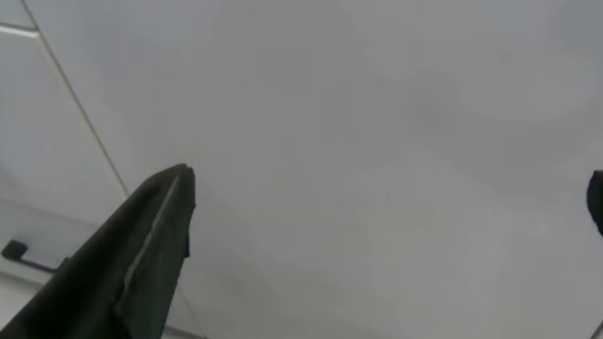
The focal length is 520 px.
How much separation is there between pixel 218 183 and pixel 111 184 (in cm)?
11.7

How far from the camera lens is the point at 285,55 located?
0.298 meters

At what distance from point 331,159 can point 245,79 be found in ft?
0.243

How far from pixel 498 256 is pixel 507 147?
94 millimetres

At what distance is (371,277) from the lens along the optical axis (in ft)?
1.374

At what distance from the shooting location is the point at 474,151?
0.293 m

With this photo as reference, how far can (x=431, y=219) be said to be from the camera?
1.133ft

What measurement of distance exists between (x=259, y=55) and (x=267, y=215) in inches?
5.99

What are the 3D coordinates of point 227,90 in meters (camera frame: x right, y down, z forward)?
(-0.044, -0.049, 0.335)

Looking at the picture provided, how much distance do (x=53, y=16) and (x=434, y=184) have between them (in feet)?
0.842

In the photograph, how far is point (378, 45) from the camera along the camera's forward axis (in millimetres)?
270

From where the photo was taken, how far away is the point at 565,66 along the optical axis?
238 mm

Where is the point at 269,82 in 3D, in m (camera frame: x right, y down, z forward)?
(-0.018, -0.051, 0.317)

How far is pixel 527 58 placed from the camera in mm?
243

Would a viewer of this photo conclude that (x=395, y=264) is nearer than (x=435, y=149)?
No

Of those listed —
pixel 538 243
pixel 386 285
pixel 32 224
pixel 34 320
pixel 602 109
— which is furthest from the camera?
pixel 32 224

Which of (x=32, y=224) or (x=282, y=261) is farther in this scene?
(x=32, y=224)

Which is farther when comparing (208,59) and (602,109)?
(208,59)

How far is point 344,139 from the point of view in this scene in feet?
1.072

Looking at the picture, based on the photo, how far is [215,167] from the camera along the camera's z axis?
1.312 feet

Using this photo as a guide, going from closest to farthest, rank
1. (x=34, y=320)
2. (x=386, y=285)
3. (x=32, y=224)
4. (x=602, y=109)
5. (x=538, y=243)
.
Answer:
(x=34, y=320) → (x=602, y=109) → (x=538, y=243) → (x=386, y=285) → (x=32, y=224)

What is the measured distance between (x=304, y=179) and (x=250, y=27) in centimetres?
11.8

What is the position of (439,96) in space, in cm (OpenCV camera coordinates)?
(7.4, -3.9, 27.7)
